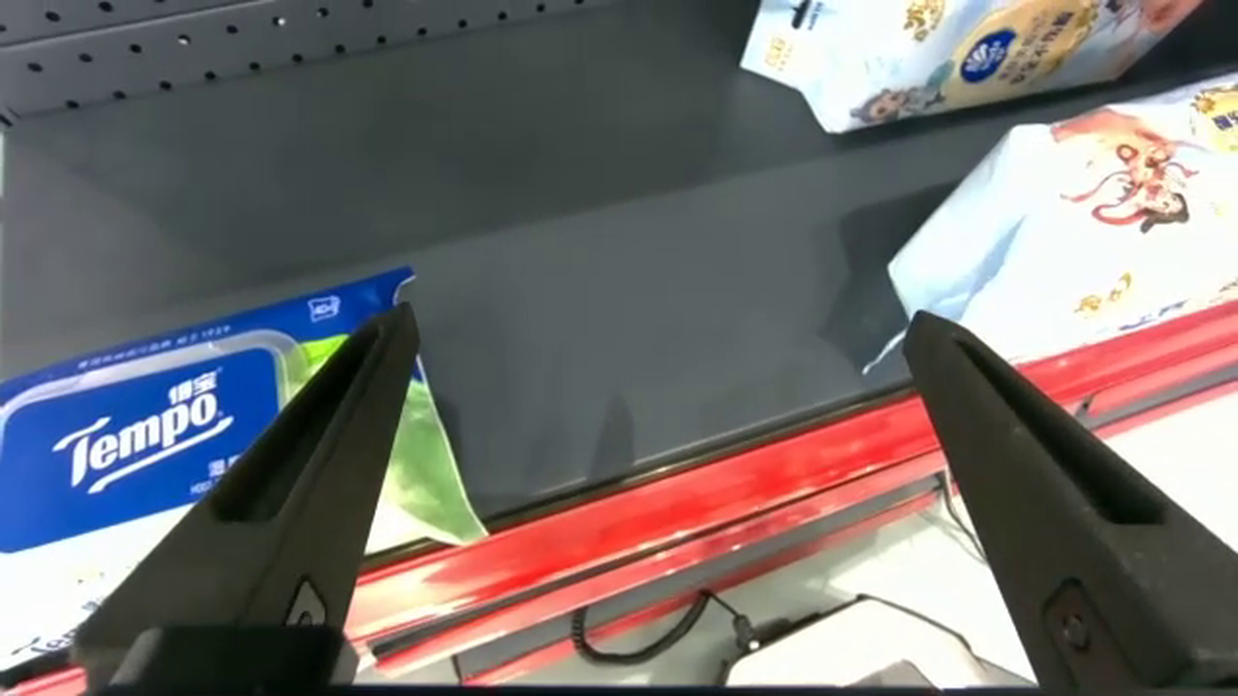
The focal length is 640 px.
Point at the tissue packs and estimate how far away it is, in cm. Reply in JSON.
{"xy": [1103, 213], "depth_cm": 23.8}
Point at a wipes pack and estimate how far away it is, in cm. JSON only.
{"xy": [134, 435], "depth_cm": 23.5}
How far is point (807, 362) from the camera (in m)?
0.316
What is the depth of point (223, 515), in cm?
7.9
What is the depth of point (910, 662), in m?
0.971
